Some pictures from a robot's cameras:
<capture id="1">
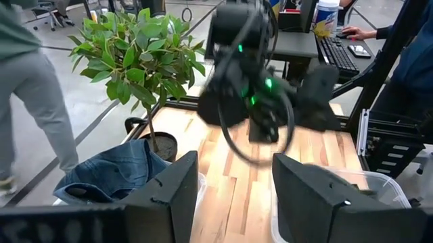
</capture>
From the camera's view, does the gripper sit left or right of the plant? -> right
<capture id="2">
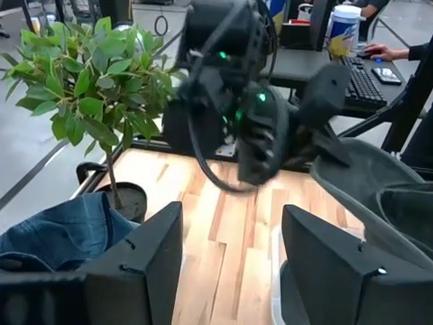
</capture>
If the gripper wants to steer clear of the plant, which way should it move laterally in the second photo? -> right
